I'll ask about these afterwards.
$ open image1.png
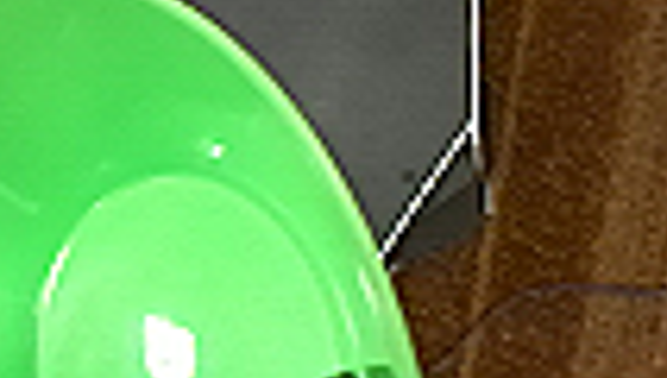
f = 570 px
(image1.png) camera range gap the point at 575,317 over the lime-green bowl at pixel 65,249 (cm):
49
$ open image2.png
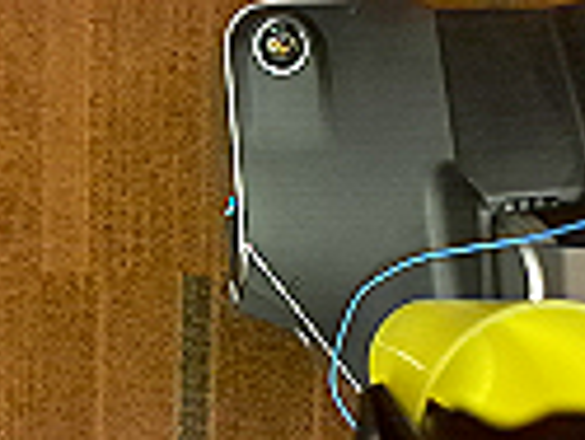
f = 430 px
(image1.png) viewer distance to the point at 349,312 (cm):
14
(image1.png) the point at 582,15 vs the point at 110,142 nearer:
point at 110,142
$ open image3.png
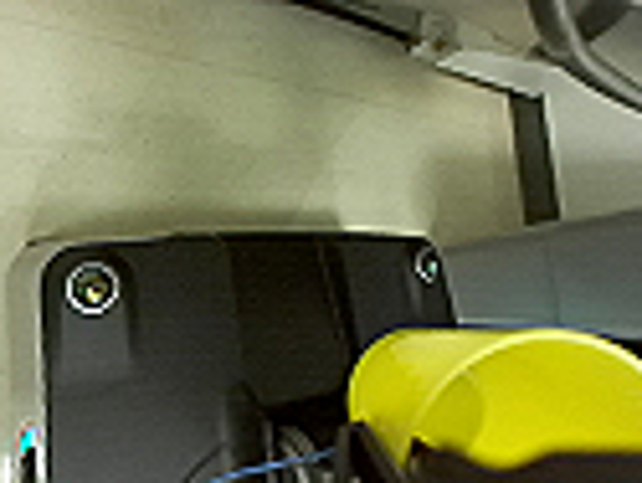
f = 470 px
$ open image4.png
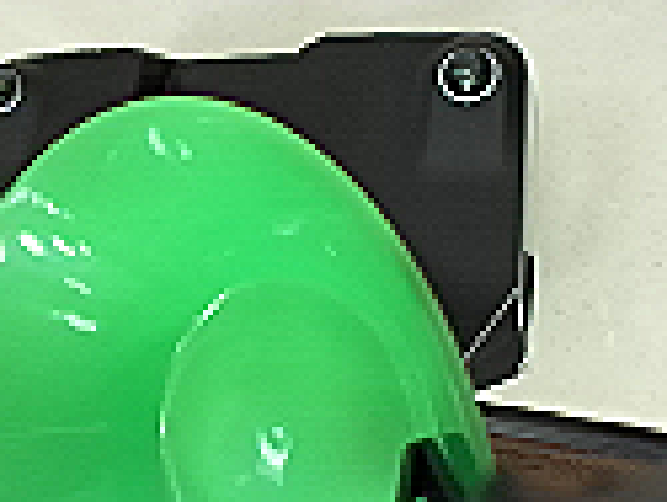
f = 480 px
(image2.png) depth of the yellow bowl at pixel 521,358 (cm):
16
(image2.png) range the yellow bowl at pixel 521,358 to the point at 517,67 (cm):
45
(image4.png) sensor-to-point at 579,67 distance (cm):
70
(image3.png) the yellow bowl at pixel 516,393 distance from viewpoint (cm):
17
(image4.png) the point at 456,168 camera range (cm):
42
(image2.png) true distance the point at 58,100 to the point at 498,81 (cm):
63
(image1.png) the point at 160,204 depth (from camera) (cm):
18
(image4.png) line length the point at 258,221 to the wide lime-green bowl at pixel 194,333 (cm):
6
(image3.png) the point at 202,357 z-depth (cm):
55
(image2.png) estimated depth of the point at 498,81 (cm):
49
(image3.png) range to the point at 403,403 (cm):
15
